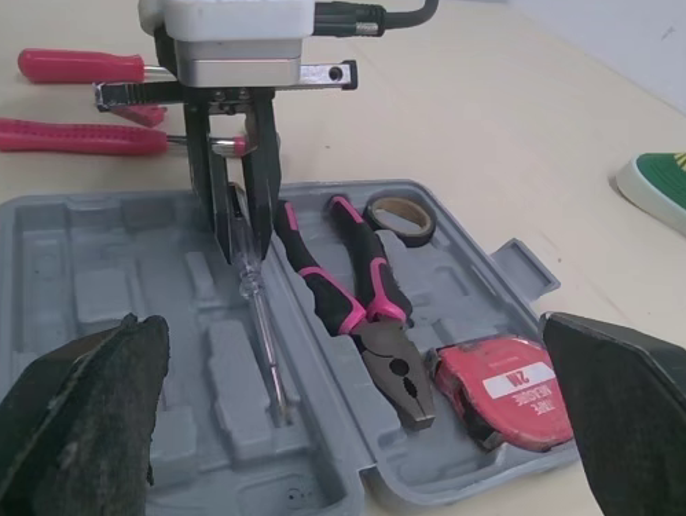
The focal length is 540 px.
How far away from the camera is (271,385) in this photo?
0.209 meters

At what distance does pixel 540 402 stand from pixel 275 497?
120mm

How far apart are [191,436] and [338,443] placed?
0.052m

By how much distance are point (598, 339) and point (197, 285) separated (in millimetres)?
193

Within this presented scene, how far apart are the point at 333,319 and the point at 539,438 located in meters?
0.098

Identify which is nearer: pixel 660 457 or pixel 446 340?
pixel 660 457

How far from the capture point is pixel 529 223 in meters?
0.376

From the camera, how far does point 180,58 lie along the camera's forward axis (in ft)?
0.567

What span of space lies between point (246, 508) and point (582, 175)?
15.52 inches

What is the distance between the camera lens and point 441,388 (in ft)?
0.783

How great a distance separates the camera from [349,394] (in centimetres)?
21.2

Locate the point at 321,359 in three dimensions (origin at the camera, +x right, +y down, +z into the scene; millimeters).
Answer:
(-9, 43, 224)

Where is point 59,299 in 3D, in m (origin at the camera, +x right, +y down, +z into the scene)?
(-0.124, 0.018, 0.230)

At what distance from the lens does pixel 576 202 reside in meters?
0.417

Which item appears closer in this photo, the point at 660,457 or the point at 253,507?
the point at 660,457

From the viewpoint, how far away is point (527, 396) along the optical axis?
0.231 m

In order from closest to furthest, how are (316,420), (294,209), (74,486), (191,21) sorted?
(74,486) < (191,21) < (316,420) < (294,209)

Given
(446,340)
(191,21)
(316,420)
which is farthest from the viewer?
(446,340)

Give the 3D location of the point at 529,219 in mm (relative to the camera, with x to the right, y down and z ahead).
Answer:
(129, -26, 381)

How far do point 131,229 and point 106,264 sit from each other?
2.9 cm

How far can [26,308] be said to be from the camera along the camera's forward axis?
223mm

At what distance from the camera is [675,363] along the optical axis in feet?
0.230

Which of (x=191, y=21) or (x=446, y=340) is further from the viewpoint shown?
(x=446, y=340)
